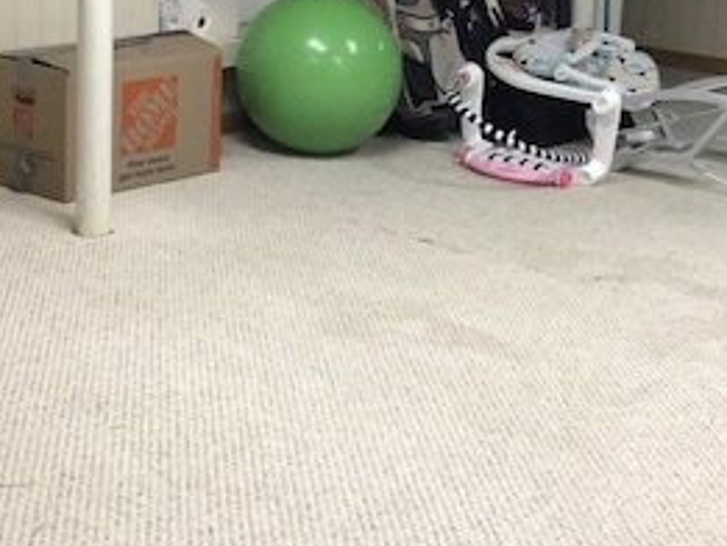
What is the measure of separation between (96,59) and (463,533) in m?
2.22

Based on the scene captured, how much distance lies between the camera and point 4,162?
5230 millimetres

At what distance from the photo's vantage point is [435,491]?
3.22 m

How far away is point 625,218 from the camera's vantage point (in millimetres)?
5205

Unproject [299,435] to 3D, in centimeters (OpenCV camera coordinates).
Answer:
(-14, 35, 344)

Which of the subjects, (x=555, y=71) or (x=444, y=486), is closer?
(x=444, y=486)

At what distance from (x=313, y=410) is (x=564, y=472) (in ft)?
1.93

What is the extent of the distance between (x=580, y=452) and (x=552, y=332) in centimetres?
74

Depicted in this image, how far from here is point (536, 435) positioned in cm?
350

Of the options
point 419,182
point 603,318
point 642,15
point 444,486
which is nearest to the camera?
point 444,486

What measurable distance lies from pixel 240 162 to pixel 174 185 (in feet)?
1.31

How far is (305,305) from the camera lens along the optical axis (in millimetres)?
4234

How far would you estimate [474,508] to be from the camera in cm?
316

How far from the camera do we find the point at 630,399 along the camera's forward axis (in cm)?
372

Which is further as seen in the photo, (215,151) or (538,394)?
(215,151)

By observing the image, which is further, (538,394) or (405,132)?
(405,132)

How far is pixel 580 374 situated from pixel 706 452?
0.47m

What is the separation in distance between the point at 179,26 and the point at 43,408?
254 cm

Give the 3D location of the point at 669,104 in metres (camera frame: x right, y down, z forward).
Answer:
(1.38, -0.76, 7.07)

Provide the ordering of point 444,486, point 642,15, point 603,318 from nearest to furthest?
point 444,486 → point 603,318 → point 642,15

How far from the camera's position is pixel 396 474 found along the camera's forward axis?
329 cm

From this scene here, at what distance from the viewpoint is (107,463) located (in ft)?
10.8

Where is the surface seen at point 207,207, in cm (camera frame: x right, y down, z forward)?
(-50, -21, 510)
